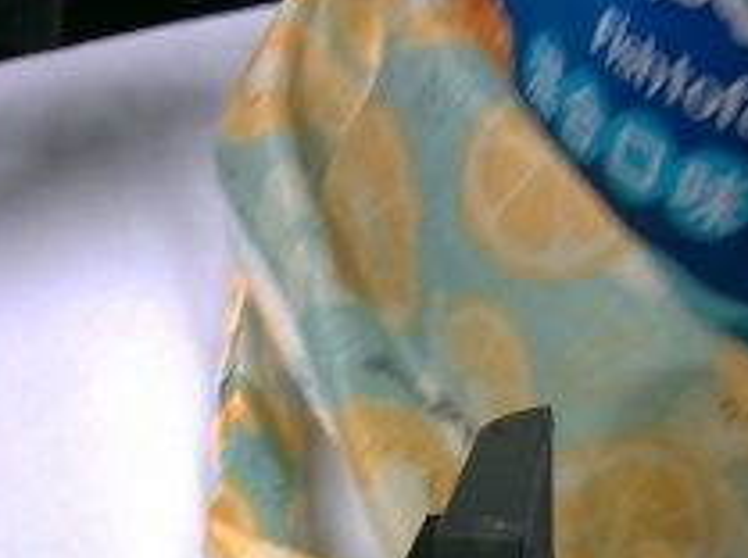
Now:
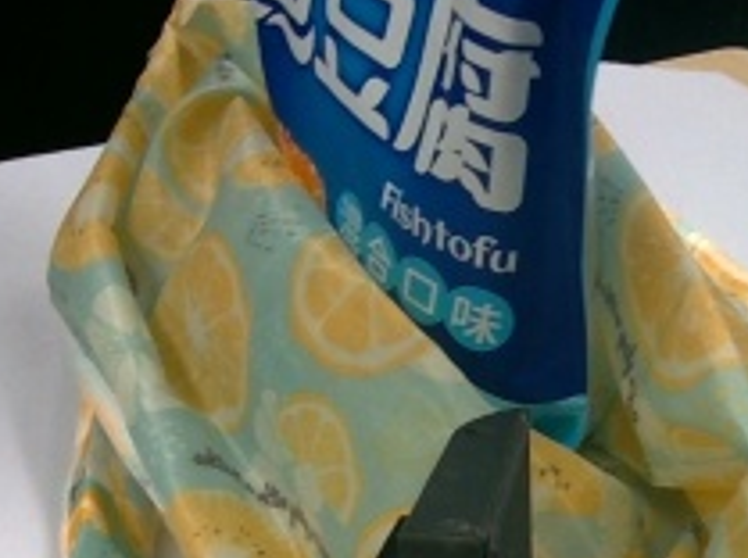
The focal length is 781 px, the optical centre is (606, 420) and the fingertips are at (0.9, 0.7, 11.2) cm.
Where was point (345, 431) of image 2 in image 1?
[521, 345]
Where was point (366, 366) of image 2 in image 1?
[549, 269]
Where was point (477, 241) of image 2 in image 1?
[735, 82]
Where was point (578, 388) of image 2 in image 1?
out of view
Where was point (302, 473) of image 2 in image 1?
[472, 390]
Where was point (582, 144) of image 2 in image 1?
out of view
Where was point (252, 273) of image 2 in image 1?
[419, 150]
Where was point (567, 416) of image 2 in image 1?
out of view
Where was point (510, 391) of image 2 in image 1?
[742, 290]
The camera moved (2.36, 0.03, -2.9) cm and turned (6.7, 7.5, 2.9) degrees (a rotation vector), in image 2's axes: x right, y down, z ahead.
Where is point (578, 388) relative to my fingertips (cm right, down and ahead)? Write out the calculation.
Same point in image 1: out of view, so can't triangulate
Estimated depth ~ 16.6 cm
Right of the camera = (x - centre x) * depth / focal length = (578 - 606) * 16.6 / 781 = -0.6 cm
Down from the camera = (y - centre y) * depth / focal length = (388 - 420) * 16.6 / 781 = -0.7 cm
Offset = (right, down, depth) - fingertips = (-0.6, -0.7, 16.6) - (0.9, 0.7, 11.2) = (-1.5, -1.4, 5.4) cm
Is that point where the fingertips would close? no
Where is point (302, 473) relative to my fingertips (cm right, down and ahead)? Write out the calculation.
Same point in image 1: (472, 390)
Lens distortion: small
Corrected for the turn = (472, 390) rotated by (-6.7, -7.5, -2.9) degrees = (364, 492)
Shift in x = 364 - 302 = 62 px
Pixels from centre = 364 - 606 = -242 px
Depth = (focal length * move right - pixels from centre * move ahead) / shift = (781 * 2.36 - (-242) * (-2.9)) / 62 = (1843.16 - 701.8) / 62 = 1141.36 / 62 = 18.4 cm
Right of the camera = (x - centre x) * depth / focal length = (302 - 606) * 18.4 / 781 = -7.2 cm
Down from the camera = (y - centre y) * depth / focal length = (473 - 420) * 18.4 / 781 = 1.2 cm
Offset = (right, down, depth) - fingertips = (-7.2, 1.2, 18.4) - (0.9, 0.7, 11.2) = (-8.1, 0.5, 7.2) cm
Is that point where the fingertips would close? no
